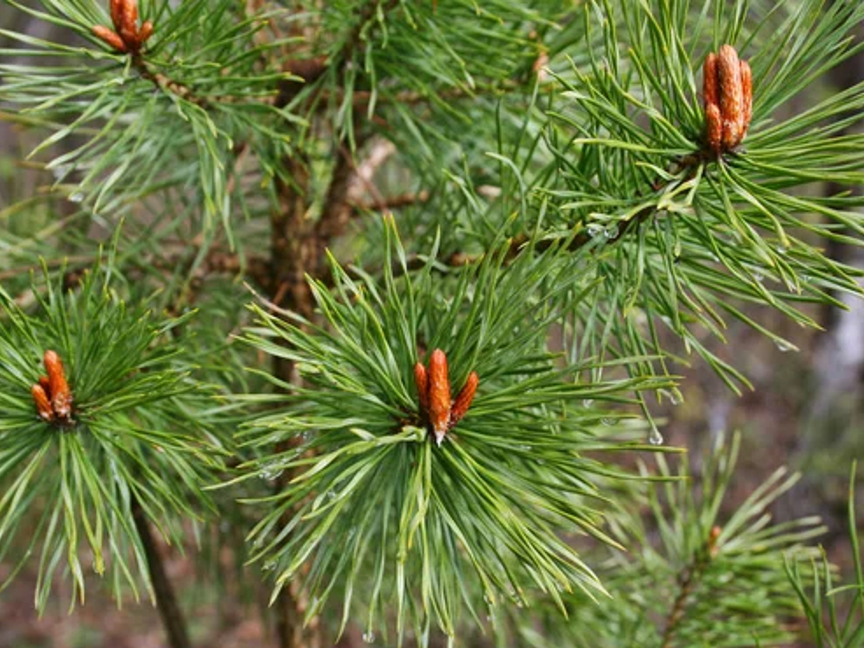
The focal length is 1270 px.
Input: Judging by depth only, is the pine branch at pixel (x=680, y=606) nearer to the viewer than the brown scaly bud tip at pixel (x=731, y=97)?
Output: No.
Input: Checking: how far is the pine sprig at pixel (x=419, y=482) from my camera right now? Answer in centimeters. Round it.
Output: 30
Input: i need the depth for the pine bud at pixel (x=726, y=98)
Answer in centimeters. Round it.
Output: 30
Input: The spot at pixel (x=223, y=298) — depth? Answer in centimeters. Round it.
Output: 42
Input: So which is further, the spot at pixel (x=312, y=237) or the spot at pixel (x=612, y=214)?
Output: spot at pixel (x=312, y=237)
